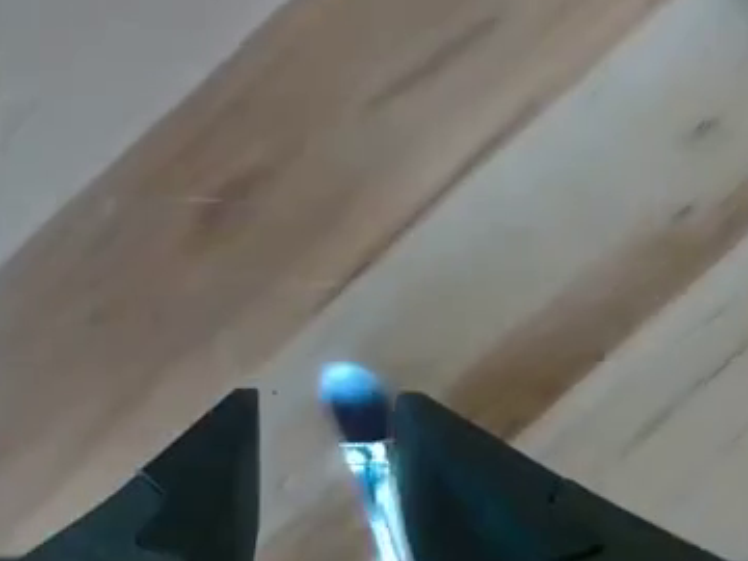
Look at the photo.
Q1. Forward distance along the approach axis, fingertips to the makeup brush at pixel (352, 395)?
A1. 15 mm

